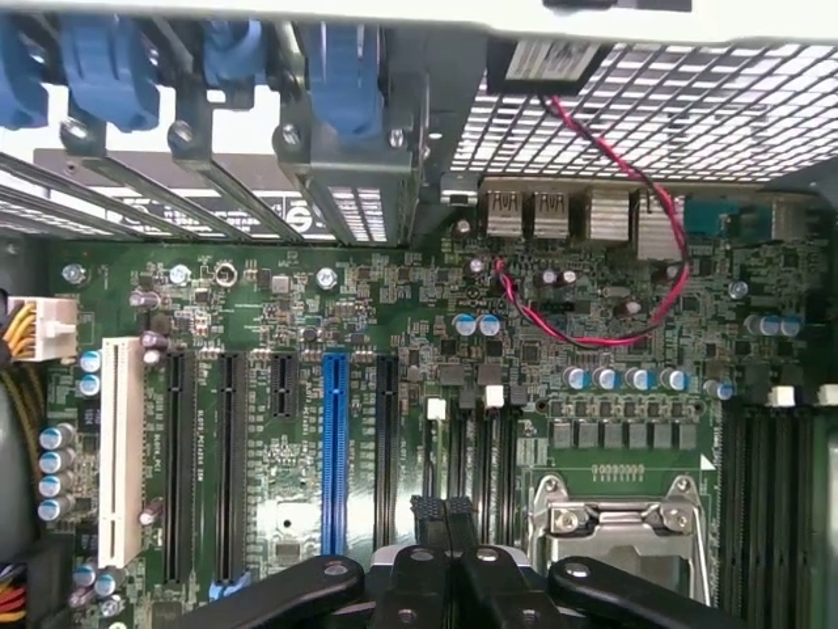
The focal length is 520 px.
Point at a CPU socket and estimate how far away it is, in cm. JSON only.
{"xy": [616, 519], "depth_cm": 20.8}
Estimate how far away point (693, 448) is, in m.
0.215
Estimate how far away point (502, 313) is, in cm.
21.2
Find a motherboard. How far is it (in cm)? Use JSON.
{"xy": [393, 326], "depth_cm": 21.0}
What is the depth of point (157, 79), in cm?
9.4
